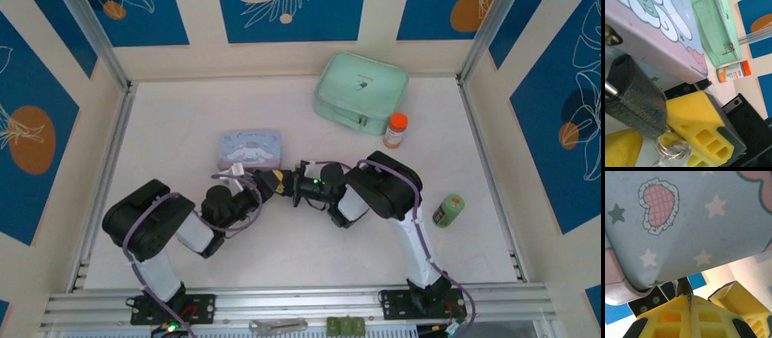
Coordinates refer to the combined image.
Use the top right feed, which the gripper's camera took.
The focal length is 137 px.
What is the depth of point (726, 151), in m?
0.094
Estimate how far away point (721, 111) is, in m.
0.109
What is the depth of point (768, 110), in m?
0.690
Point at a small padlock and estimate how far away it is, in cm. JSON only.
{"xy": [635, 99], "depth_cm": 5.1}
